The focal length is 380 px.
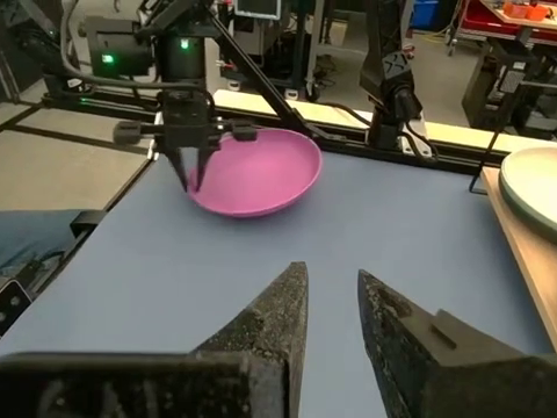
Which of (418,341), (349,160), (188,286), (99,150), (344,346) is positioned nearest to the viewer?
(418,341)

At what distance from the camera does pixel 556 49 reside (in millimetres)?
2429

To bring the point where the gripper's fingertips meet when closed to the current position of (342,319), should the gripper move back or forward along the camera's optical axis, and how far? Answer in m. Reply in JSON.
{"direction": "forward", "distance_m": 0.288}

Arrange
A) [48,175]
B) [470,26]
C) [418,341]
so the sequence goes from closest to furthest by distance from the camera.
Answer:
[418,341] < [48,175] < [470,26]

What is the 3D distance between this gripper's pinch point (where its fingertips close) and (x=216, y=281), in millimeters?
335

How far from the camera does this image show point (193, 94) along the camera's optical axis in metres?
0.443

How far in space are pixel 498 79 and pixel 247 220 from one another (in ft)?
8.376

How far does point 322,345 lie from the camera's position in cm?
37.3

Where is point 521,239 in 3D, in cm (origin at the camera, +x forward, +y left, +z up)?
(43.3, -28.9, -3.7)

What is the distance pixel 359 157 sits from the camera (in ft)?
2.104

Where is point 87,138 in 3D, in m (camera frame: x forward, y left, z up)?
(2.270, 1.138, 0.418)

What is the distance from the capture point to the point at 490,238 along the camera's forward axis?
19.89 inches

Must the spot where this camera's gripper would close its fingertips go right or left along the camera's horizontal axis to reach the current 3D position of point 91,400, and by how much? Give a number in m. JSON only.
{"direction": "left", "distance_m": 0.033}

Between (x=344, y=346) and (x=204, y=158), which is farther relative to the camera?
(x=204, y=158)

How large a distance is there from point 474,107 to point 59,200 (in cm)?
271.5

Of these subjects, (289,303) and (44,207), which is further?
(44,207)

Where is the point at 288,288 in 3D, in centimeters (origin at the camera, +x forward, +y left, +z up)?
(8.5, -0.2, -1.8)

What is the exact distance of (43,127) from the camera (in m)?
2.353

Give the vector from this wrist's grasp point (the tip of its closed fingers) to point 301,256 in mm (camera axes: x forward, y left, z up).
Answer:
(354, -14, -39)

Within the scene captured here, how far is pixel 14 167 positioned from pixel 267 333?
7.864ft

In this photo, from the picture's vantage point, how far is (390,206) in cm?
54.6

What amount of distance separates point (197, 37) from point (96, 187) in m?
1.681

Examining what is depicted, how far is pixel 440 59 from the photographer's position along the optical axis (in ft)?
11.916

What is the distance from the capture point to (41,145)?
2.188 m

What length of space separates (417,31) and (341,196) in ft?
12.432

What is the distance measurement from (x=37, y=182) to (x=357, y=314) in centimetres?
201.1

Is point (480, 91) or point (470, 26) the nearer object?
point (480, 91)
